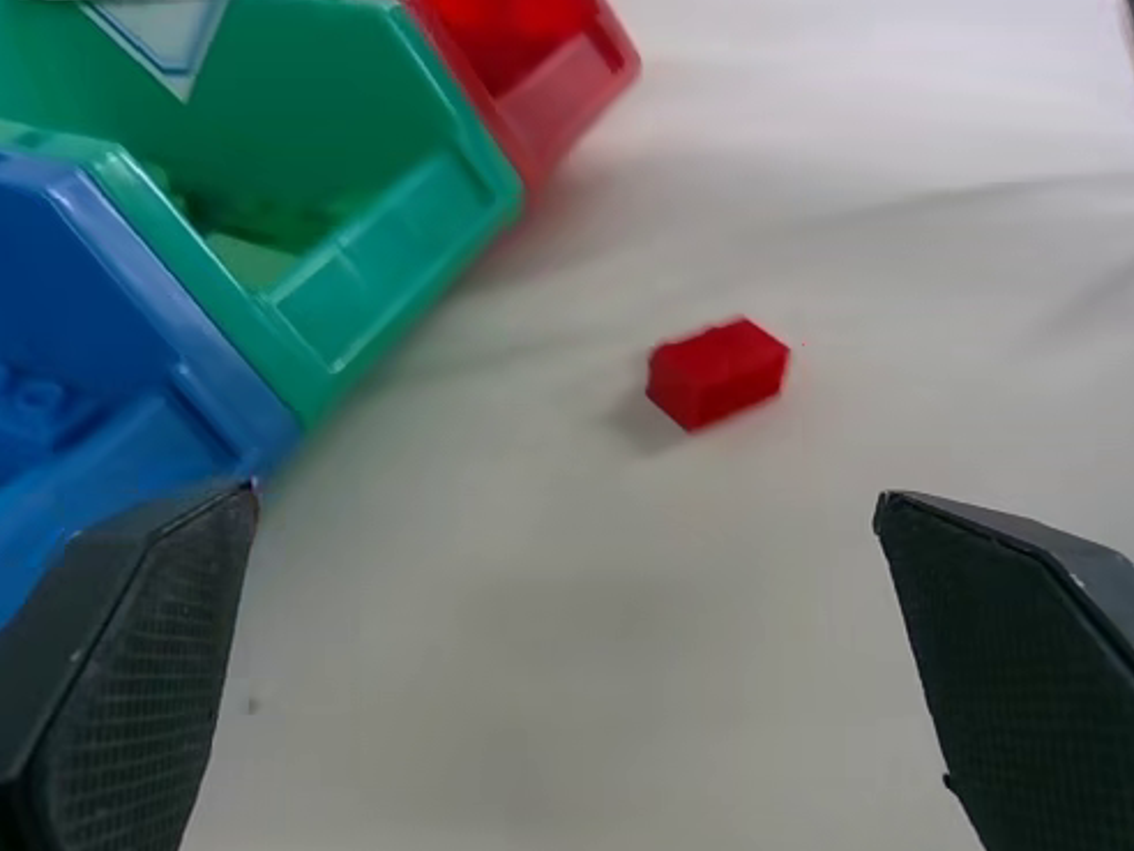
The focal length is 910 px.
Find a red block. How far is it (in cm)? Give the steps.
Location: (715, 374)
Endpoints: (651, 396), (789, 350)
Size in pixels = sqrt((789 - 651)**2 + (396 - 350)**2) = 145 px
Real size ~ 3.7 cm
Depth = focal length * real size / size in pixels = 910 * 3.7 / 145 = 23.2 cm
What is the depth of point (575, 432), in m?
0.235
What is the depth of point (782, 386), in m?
0.244
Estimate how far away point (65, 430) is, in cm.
17.9
